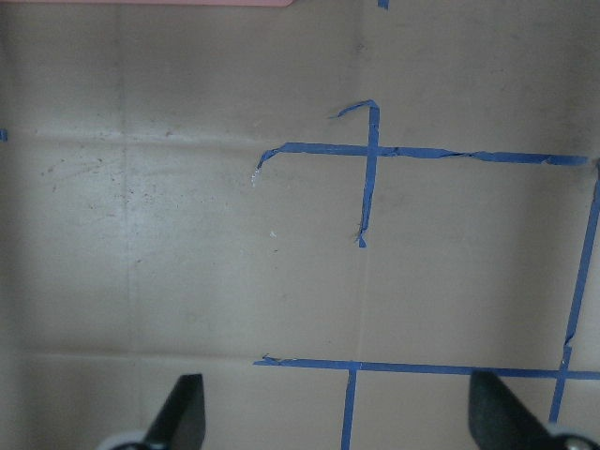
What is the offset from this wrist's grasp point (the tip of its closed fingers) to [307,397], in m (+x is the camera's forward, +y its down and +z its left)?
(0.345, 0.142, 0.006)

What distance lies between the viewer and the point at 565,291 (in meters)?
0.475

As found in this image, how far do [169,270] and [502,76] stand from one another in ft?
1.296

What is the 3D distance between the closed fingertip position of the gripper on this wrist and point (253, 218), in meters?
0.313

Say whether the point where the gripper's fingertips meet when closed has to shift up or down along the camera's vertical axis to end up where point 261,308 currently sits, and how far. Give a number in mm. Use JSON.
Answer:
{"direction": "down", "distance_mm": 35}

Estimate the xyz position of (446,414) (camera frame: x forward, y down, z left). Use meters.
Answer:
(0.509, 0.222, -0.169)

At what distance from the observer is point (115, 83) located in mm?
431

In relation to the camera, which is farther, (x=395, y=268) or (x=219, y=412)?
(x=219, y=412)

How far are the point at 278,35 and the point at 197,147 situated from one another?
0.447ft

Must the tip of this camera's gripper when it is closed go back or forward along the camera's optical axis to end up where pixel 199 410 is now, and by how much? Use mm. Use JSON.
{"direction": "back", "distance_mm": 19}

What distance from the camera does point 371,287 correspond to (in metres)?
0.476

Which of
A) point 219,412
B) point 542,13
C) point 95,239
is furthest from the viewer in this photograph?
point 219,412

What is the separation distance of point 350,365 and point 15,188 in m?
0.408

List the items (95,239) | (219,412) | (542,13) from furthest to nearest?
(219,412)
(95,239)
(542,13)

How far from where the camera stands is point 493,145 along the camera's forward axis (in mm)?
442

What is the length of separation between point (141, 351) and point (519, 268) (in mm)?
429

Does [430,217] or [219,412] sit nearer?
[430,217]

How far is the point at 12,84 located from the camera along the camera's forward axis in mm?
432

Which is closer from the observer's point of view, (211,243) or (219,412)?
(211,243)

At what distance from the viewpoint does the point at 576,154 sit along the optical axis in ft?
1.453

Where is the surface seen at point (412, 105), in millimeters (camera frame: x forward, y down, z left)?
(434, -119, -110)

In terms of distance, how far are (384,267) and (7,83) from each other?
42.8 centimetres

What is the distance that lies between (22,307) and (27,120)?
0.205m

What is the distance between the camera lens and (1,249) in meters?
0.470

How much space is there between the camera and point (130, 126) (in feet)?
1.444

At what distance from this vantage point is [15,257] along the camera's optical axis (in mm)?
471

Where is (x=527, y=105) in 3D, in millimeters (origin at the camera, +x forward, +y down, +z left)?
(433, -119, -224)
